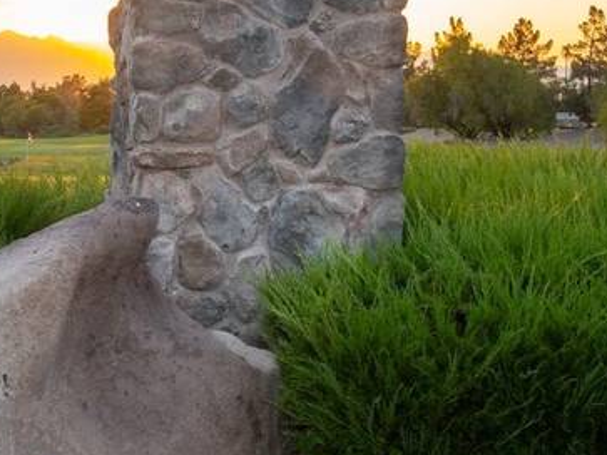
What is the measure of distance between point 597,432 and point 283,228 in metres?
2.29

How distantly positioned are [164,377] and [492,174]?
387 cm

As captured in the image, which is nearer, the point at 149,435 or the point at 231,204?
the point at 149,435

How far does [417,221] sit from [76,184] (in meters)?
2.53

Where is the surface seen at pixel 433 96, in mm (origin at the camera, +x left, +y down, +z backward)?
(-3519, -3627, -32502)

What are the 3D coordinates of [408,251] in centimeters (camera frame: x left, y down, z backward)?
(-55, 13, -640)

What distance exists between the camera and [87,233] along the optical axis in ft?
15.8

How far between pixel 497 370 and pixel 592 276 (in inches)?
37.8

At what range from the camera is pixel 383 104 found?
22.8 feet

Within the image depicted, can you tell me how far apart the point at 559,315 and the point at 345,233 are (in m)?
1.99

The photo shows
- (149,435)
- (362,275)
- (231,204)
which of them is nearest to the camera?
(149,435)

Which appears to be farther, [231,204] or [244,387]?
[231,204]

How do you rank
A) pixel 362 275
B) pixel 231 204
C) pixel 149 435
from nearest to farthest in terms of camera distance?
pixel 149 435 < pixel 362 275 < pixel 231 204

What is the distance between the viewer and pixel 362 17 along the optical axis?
685 centimetres

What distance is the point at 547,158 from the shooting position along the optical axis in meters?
9.18

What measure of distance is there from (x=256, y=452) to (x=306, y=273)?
1.17 m

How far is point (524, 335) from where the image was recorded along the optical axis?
17.0ft

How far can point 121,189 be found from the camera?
23.6 ft

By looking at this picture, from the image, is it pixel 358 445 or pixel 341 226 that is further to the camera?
pixel 341 226

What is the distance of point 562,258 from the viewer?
5.88 m

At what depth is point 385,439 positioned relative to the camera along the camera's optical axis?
5.10 m

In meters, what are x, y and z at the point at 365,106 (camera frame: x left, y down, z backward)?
(-0.36, -0.72, -6.93)

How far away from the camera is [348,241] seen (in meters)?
6.96
